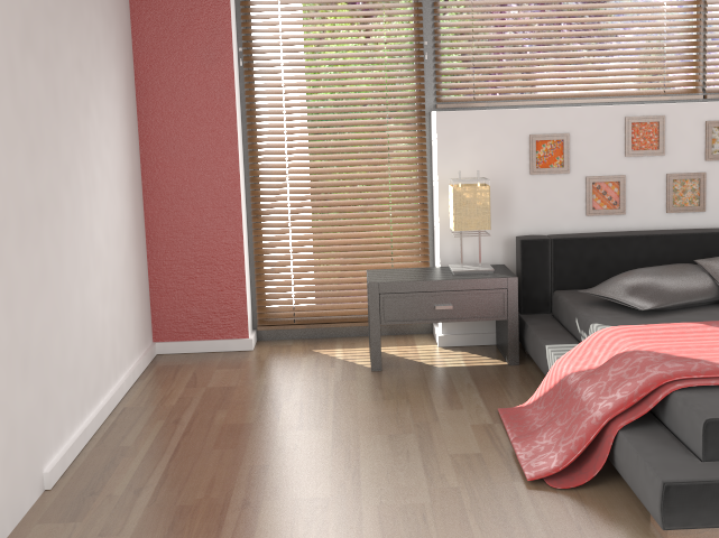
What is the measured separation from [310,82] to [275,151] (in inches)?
16.0

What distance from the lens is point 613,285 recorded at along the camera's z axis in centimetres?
442

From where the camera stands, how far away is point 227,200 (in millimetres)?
5099

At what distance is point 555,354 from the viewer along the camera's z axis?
4.11 m

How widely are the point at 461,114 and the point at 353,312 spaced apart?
4.00 ft

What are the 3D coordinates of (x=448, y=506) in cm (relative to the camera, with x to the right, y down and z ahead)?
(27, 73, 307)

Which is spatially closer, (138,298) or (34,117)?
(34,117)

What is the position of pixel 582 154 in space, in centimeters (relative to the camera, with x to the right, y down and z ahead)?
(113, -58, 499)

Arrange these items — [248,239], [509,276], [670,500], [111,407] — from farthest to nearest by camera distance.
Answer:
[248,239] → [509,276] → [111,407] → [670,500]

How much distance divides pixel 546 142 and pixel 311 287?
1.46m

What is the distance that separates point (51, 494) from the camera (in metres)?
3.30

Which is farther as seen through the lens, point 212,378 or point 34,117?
point 212,378

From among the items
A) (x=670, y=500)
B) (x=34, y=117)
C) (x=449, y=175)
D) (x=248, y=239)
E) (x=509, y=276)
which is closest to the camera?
(x=670, y=500)

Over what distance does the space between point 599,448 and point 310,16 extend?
2.89 metres

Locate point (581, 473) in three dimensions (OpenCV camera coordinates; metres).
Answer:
(0.72, 0.66, 3.20)

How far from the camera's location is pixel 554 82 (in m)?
5.20

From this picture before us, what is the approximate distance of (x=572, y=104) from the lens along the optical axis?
525 cm

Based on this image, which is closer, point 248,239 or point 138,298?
point 138,298

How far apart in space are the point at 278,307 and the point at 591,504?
2664 mm

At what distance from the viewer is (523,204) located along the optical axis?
502 cm

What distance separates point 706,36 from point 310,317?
102 inches

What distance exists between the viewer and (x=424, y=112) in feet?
17.2

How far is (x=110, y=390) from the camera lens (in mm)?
4277
